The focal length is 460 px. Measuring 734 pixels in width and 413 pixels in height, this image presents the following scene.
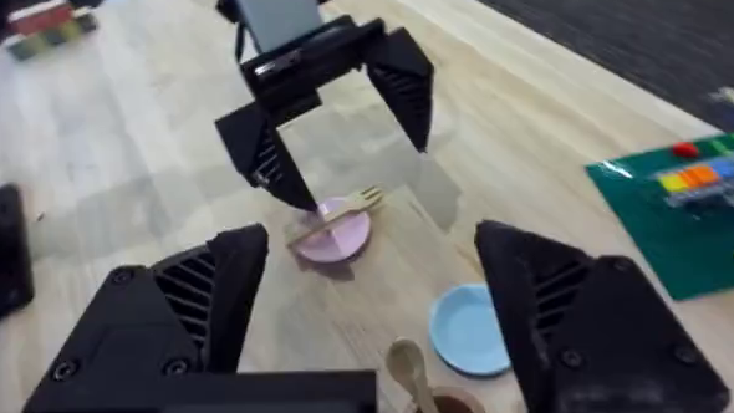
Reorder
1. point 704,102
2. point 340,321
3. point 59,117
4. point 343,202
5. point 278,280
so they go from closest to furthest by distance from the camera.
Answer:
point 340,321 → point 278,280 → point 343,202 → point 59,117 → point 704,102

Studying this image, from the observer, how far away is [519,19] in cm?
219.4

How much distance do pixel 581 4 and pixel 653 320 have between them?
250.4cm

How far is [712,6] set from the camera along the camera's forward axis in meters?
2.02

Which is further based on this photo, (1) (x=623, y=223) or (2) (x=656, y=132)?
(2) (x=656, y=132)

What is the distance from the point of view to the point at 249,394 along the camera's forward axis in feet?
0.33

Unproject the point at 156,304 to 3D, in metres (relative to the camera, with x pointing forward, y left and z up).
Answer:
(0.130, 0.060, -0.028)

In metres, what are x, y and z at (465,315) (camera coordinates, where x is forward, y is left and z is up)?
(0.397, -0.086, -0.095)

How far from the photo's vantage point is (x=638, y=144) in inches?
19.10

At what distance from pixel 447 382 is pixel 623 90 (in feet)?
1.34

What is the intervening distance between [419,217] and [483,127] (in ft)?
0.48

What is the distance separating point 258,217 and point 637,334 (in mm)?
435

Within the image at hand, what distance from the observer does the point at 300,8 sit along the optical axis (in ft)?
1.16

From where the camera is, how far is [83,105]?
2.269 feet

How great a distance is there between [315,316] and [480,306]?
150 millimetres

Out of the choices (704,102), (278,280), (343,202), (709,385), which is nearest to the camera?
(709,385)

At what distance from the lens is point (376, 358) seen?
15.37 inches

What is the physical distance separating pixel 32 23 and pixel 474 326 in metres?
0.90

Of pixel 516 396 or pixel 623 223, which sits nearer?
pixel 516 396

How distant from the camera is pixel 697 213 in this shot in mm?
421

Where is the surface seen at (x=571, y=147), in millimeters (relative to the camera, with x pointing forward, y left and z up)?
(497, -225, 65)

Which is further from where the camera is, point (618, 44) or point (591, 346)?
point (618, 44)

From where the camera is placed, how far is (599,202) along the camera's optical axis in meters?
0.45
